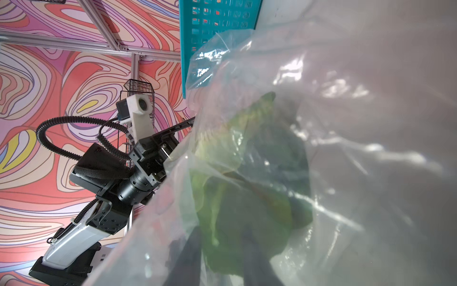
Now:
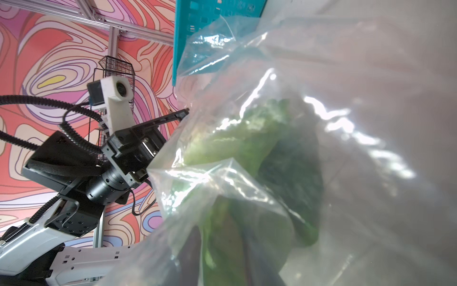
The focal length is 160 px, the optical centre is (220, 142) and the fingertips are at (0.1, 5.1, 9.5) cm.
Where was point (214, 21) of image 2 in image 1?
[211, 38]
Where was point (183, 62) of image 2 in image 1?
[189, 77]
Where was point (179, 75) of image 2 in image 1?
[187, 88]
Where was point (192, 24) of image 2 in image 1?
[194, 46]
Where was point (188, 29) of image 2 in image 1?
[191, 50]
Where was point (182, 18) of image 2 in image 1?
[186, 42]
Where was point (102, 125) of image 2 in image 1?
[128, 136]
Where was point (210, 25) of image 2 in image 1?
[208, 42]
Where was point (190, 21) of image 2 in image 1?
[192, 44]
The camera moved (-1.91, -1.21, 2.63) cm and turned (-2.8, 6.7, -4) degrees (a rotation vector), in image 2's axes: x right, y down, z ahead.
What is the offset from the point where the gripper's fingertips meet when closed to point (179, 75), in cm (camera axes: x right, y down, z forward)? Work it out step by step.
Same point in image 1: (187, 88)
Lens distortion: small
Corrected for the turn = (187, 88) rotated by (2.8, -6.7, 4) degrees = (170, 74)
Parallax in x = 170 - 179 = -9 px, too small to triangulate
Estimated depth ≈ 22.3 cm
Right of the camera ≈ -5.7 cm
Down from the camera ≈ -8.8 cm
From the fingertips = (right, down, depth) - fingertips = (-5.7, -8.8, 22.3) - (0.1, 5.1, 9.5) = (-5.8, -13.9, 12.8) cm
Between the fingers? no
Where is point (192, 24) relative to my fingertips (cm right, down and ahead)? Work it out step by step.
Same point in image 1: (194, 46)
Lens distortion: small, but non-square pixels can throw off triangulation
Estimated depth ≈ 18.0 cm
Right of the camera ≈ -3.2 cm
Down from the camera ≈ -12.4 cm
From the fingertips = (right, down, depth) - fingertips = (-3.2, -12.4, 18.0) - (0.1, 5.1, 9.5) = (-3.3, -17.5, 8.5) cm
Between the fingers? no
